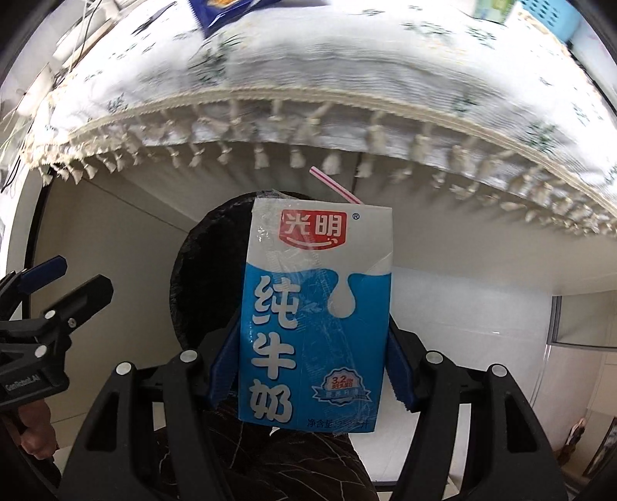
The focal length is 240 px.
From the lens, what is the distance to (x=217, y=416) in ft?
1.137

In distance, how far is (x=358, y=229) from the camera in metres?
0.101

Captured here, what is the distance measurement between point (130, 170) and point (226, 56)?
37.0cm

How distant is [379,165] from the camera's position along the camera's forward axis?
18.1 cm

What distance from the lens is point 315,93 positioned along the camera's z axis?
11.1cm

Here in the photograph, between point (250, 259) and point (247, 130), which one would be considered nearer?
point (250, 259)

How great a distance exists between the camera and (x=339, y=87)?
105mm

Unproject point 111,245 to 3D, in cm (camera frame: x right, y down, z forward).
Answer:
(-40.5, -1.1, 34.5)

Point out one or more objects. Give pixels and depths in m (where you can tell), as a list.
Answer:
- pink-striped straw (333, 185)
- blue-and-white milk carton (316, 315): 0.095 m

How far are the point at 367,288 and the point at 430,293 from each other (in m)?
0.879

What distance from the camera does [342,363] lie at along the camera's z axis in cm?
9.0

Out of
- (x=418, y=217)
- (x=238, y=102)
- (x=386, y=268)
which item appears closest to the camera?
(x=386, y=268)

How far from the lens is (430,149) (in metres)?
0.136

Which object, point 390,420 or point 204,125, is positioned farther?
point 390,420

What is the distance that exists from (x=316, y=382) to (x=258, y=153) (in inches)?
6.87

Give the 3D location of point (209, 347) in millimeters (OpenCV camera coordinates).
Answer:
(-40, 36, 79)

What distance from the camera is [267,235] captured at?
10.2 cm

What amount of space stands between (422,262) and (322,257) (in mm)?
573
